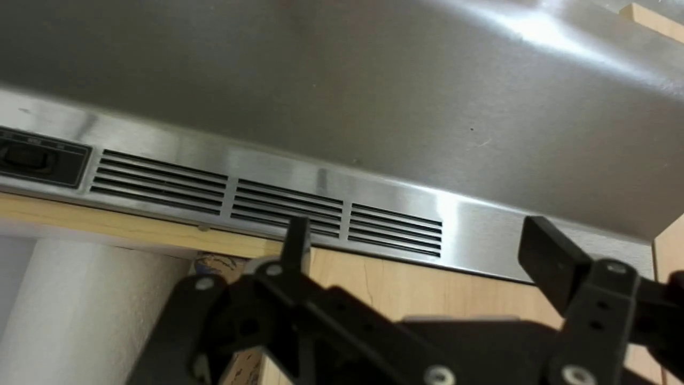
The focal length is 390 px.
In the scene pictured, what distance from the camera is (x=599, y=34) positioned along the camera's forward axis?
0.230 m

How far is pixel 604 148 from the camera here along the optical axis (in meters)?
0.290

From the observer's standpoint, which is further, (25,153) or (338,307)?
(25,153)

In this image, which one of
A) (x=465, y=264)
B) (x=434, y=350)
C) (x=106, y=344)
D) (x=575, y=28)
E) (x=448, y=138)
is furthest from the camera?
(x=106, y=344)

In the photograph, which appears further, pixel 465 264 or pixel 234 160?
pixel 465 264

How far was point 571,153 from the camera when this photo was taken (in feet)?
0.966

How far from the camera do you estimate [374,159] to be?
0.985 ft

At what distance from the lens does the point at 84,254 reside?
36.3 centimetres

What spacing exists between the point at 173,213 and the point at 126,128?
0.212 feet

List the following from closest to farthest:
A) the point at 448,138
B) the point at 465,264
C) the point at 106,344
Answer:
the point at 448,138, the point at 465,264, the point at 106,344

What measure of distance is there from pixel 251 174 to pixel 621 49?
248 millimetres

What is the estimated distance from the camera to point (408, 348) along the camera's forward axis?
7.6 centimetres

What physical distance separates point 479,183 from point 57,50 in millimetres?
302

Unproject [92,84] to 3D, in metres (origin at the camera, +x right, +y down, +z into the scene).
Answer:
(-0.157, -0.068, 0.243)

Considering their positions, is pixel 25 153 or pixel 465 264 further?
pixel 465 264

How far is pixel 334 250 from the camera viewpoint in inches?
11.91

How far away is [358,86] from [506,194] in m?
0.173

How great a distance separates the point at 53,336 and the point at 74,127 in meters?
0.207

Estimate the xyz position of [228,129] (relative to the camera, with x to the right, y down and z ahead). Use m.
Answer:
(-0.081, -0.045, 0.275)

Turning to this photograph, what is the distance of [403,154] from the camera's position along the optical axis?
0.296 meters

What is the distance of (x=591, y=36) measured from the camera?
0.746 ft

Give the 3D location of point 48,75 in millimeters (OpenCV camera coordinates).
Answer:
(-180, -72, 238)

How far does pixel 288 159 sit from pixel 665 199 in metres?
0.328
